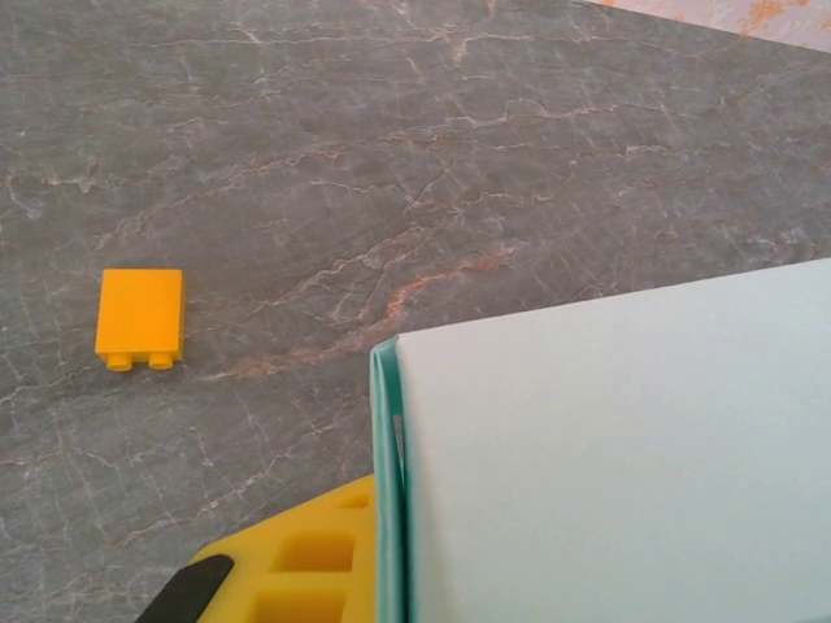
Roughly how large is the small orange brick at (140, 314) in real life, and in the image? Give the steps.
Physical size ≈ 4.1 cm
Opposite edges: (140, 269), (140, 362)
Size in pixels = 362 - 269 = 93 px
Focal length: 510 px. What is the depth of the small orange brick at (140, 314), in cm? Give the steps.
Distance from the camera = focal length · physical size / size in pixels = 510 · 4.1 / 93 = 22.5 cm
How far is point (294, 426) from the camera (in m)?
0.230
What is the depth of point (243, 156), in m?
0.276
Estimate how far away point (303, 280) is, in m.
0.258
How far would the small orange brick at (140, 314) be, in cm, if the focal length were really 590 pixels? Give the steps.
Distance from the camera = focal length · physical size / size in pixels = 590 · 4.1 / 93 = 26.0 cm
